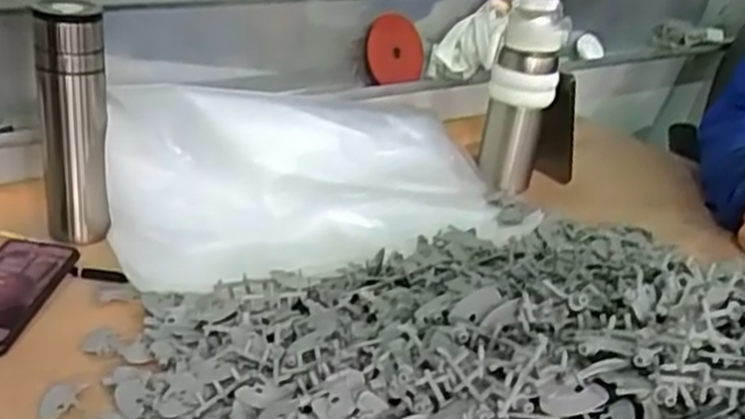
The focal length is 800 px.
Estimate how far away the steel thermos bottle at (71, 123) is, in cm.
80.2
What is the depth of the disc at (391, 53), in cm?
118.4
